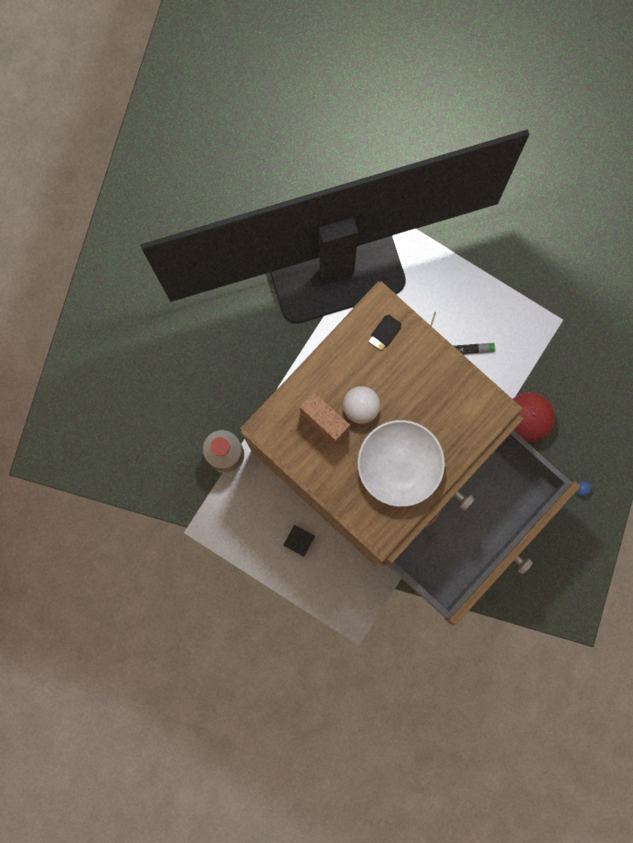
**Question:** Say whether the ball at (361, 404) sits closer to the lens than the spot at pixel (30, 794) does.
Options: Yes | No
**Answer:** Yes

**Question:** How far does the camera sit from the bottle at (223, 451)?
Options: 214 centimeters | 455 centimeters
**Answer:** 214 centimeters

**Question:** Which object, the spot at pixel (247, 579) or the spot at pixel (426, 410), has more distance to the camera?
Options: the spot at pixel (247, 579) | the spot at pixel (426, 410)
**Answer:** the spot at pixel (247, 579)

**Question:** Tell me how far into the scene the monitor at (333, 232) sits, measured from the camera.
Options: 205 centimeters | 106 centimeters | 757 centimeters | 393 centimeters
**Answer:** 205 centimeters

**Question:** What's the depth of the box at (324, 418) in this frame?
Options: 370 centimeters | 191 centimeters
**Answer:** 191 centimeters

**Question:** Could you estimate how far the spot at pixel (347, 200) is from the camera?
Options: 277 centimeters | 138 centimeters | 394 centimeters | 195 centimeters
**Answer:** 195 centimeters

